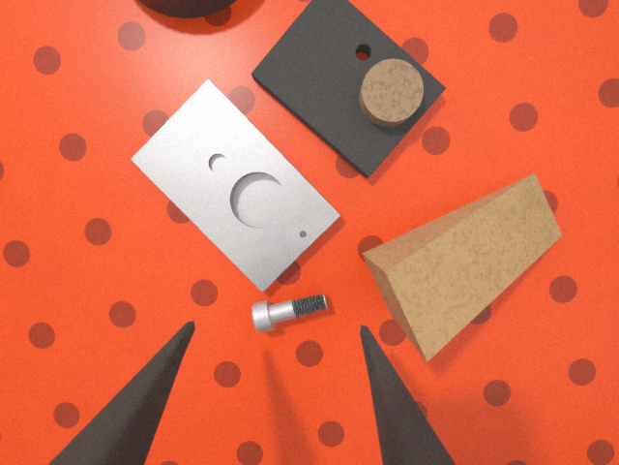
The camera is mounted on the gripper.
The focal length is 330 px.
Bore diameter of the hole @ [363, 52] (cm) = 0.9 cm
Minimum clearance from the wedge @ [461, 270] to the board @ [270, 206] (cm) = 2.7 cm
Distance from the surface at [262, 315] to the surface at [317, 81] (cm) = 14.2 cm
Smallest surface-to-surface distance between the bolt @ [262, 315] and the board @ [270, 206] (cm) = 0.5 cm
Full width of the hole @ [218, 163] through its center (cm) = 1.2 cm
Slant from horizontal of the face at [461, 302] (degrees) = 30°
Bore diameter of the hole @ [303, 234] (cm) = 0.4 cm
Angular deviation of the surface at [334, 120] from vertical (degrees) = 90°
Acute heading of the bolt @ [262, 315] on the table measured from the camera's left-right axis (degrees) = 15°
